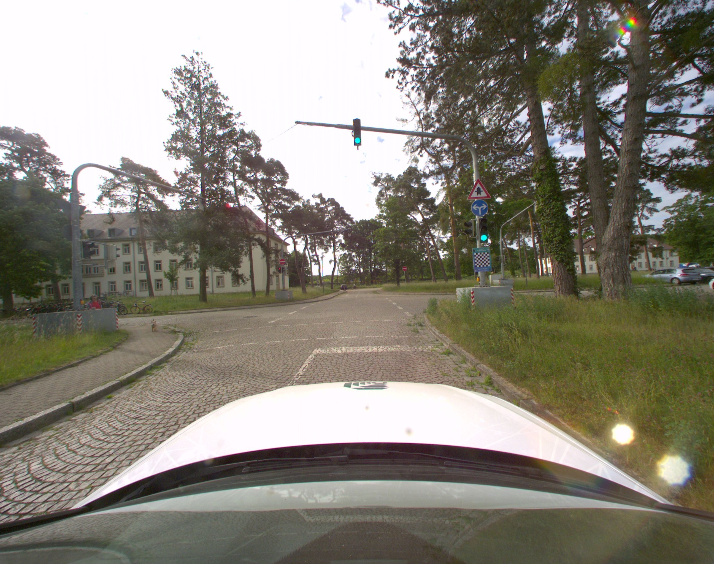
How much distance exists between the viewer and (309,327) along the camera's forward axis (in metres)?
9.58

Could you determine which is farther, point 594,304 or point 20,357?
point 594,304

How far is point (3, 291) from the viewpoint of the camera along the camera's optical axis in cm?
2098

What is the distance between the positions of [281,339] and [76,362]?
4381 mm

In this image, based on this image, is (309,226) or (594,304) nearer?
(594,304)

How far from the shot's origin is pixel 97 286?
5070 centimetres

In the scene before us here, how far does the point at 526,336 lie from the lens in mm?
5143

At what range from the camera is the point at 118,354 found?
276 inches

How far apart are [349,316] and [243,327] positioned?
14.7 feet

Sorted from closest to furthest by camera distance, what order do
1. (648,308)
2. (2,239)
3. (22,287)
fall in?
(648,308) → (2,239) → (22,287)

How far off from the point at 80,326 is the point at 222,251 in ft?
54.5

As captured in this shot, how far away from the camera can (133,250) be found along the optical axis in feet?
165

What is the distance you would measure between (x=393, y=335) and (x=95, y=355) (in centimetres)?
755

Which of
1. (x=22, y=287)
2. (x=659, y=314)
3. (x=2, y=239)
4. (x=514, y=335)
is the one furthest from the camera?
(x=22, y=287)

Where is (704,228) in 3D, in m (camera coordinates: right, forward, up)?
(91.94, 71.76, 13.73)

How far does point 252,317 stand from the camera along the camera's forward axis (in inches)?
546

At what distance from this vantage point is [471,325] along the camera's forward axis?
20.2 feet

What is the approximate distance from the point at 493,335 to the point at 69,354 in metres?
9.64

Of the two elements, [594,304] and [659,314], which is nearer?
[659,314]

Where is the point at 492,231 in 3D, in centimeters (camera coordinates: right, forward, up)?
(1839, 3748, 683)

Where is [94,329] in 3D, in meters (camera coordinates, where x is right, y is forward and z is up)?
(-8.18, 8.17, -1.49)

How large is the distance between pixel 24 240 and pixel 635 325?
34.1 m

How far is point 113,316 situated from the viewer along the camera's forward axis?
990cm
